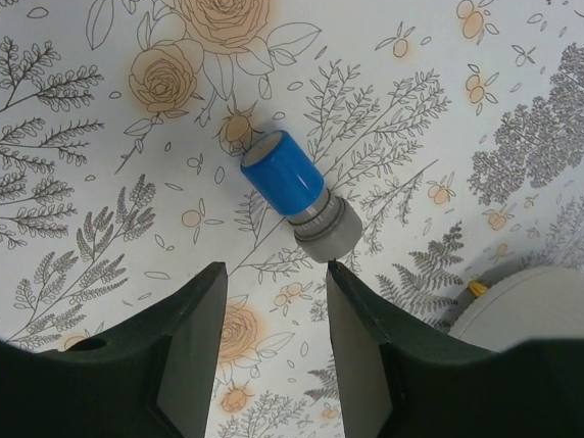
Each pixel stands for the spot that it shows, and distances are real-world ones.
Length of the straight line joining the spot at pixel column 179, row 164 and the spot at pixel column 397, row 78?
approximately 11.7 cm
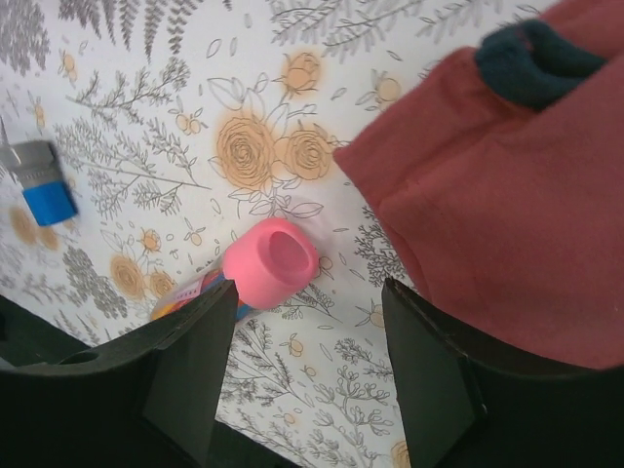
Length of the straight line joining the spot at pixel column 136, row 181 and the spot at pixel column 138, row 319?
approximately 12.8 cm
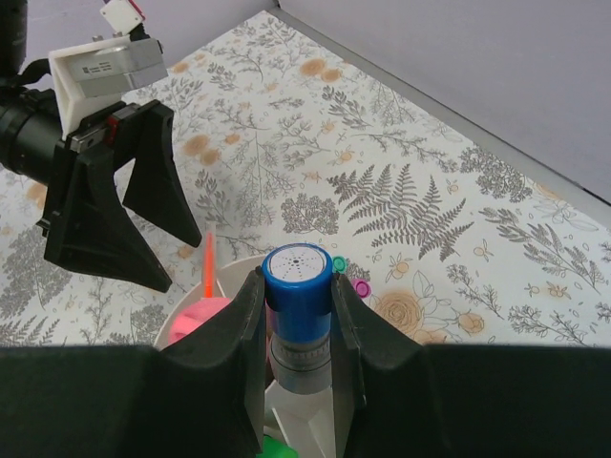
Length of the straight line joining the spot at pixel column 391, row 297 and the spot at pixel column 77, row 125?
approximately 26.7 cm
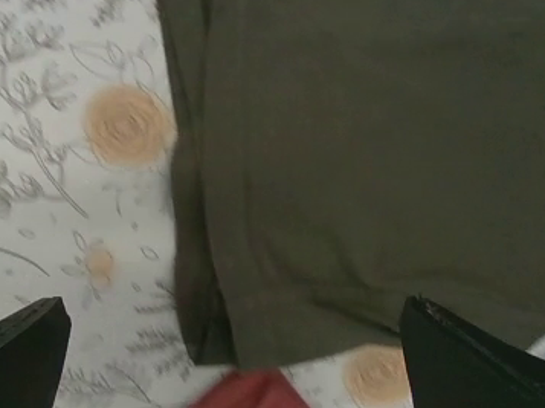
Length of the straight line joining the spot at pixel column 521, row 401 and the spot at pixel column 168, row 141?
approximately 22.8 cm
